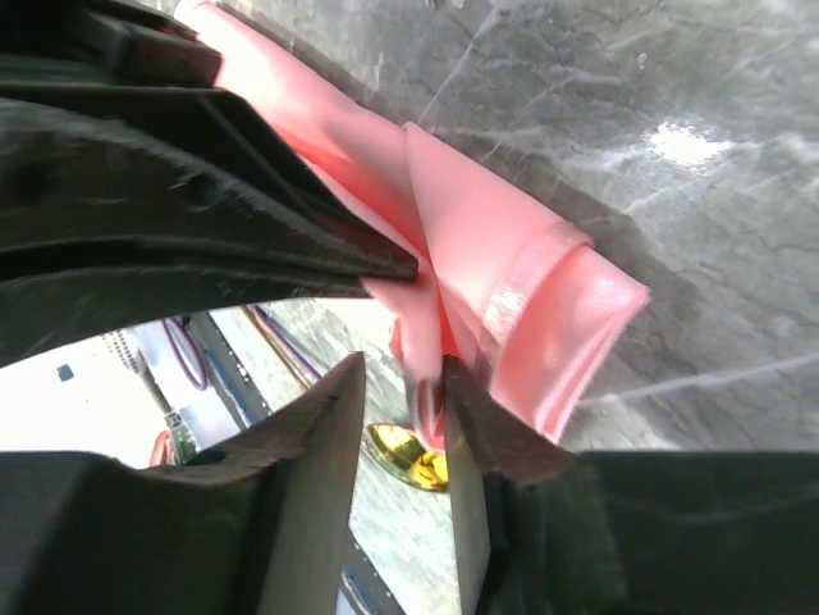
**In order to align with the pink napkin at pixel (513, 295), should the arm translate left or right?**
Right.

